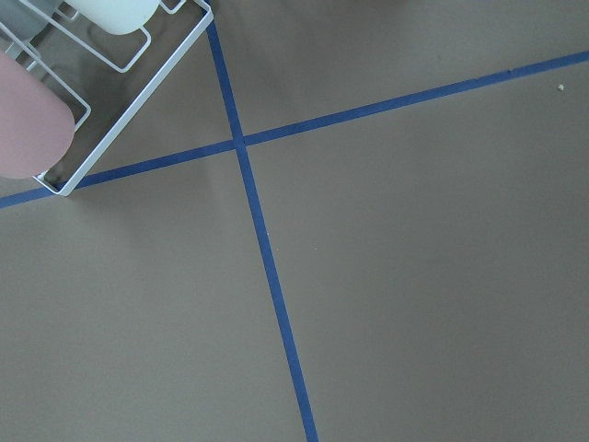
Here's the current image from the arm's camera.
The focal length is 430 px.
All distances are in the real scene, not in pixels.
- how far apart point [9, 417] and point [415, 347]
- 37.1 centimeters
- How far is point [415, 347] from where the picture was taken?
- 38.6 centimeters
- What's the z-distance of point [385, 101] from the camera?
- 40.3 centimeters
- How much distance separates the camera from point [566, 235]?
- 39.2 centimeters
- depth from camera for point [142, 32]
- 40.5 centimeters
- i need the depth for point [504, 157]
- 39.8 centimeters
- How far does the camera sit from point [9, 417]?
- 38.2 centimeters
